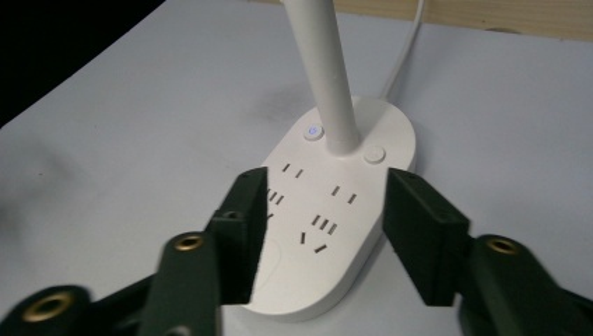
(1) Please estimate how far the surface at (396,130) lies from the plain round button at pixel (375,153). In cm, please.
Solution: That's roughly 2.6 cm.
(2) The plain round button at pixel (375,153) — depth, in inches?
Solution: Approximately 8.2 in.
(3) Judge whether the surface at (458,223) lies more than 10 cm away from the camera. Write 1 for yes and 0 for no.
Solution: 0
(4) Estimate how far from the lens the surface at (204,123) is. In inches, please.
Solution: Looks like 13.0 in.
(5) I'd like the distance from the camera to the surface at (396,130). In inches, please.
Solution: About 8.6 in from the camera.
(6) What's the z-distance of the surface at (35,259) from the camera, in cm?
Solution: 29.3 cm from the camera.
